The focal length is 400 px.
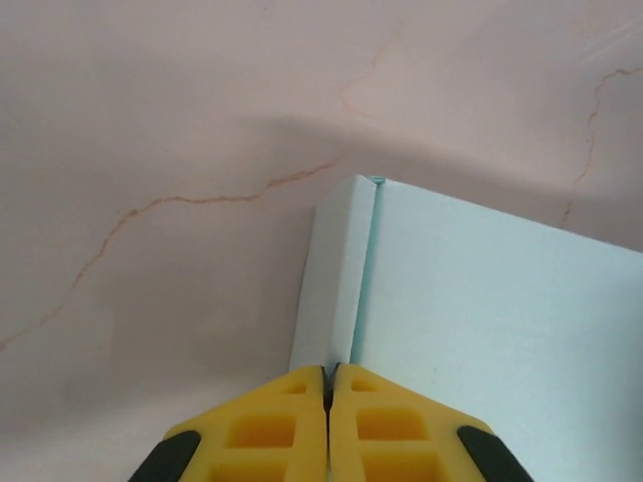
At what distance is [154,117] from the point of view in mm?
123

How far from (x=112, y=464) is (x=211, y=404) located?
0.030 meters

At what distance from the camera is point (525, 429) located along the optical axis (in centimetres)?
13.1

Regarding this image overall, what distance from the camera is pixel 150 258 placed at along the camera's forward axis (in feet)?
0.389

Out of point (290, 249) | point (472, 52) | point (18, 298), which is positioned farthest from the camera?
point (472, 52)

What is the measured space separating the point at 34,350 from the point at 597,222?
0.236 meters

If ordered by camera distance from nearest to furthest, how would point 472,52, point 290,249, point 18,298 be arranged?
point 18,298 < point 290,249 < point 472,52

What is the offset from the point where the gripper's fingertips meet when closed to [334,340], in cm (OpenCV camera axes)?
(0.2, -0.8, 1.1)

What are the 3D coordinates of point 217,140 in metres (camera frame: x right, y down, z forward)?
(-0.034, -0.033, 0.130)

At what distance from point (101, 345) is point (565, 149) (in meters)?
0.212

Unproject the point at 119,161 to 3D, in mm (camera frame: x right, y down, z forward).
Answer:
(-61, -24, 118)

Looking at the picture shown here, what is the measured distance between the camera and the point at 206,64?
0.131m

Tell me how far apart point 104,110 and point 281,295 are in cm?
7.9

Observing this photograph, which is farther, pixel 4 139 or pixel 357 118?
pixel 357 118

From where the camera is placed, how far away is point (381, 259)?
0.117 m

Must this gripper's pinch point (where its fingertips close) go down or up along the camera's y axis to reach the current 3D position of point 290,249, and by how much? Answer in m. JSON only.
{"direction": "up", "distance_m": 0.032}

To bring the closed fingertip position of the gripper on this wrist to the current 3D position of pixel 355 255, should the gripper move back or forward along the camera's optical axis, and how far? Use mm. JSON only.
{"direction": "forward", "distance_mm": 18}

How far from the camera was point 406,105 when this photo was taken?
0.159 m

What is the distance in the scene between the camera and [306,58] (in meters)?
0.145

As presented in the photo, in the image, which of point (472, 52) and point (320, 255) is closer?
point (320, 255)

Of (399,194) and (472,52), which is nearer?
(399,194)

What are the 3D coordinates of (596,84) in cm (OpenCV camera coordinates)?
(14.4, -8.2, 20.6)

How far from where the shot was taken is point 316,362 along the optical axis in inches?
4.24

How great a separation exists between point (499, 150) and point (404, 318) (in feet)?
0.335

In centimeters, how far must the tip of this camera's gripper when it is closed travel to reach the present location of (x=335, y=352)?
1.2

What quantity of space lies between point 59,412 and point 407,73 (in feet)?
0.545

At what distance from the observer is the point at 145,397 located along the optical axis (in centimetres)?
11.4
